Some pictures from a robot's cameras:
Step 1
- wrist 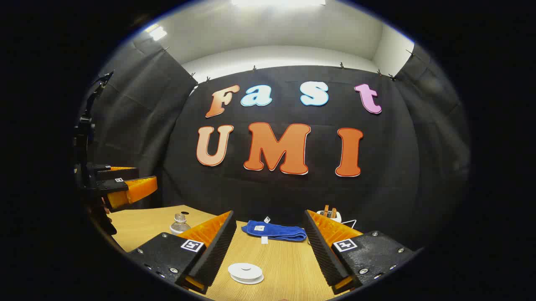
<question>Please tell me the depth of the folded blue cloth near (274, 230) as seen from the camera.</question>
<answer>about 591 mm</answer>
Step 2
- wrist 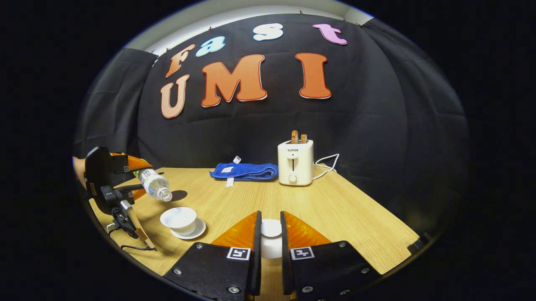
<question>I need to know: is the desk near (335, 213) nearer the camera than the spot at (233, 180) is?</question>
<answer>yes</answer>
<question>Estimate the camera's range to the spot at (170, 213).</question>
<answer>about 201 mm</answer>
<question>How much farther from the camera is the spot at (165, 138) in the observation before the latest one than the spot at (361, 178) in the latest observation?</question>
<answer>257 mm</answer>
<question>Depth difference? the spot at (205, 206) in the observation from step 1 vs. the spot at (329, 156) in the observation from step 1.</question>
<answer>about 104 mm</answer>
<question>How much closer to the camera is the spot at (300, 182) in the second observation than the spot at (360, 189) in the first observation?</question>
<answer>141 mm</answer>
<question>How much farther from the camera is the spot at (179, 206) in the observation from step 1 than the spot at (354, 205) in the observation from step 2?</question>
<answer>472 mm</answer>
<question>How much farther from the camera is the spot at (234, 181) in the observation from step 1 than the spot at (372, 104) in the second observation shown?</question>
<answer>299 mm</answer>
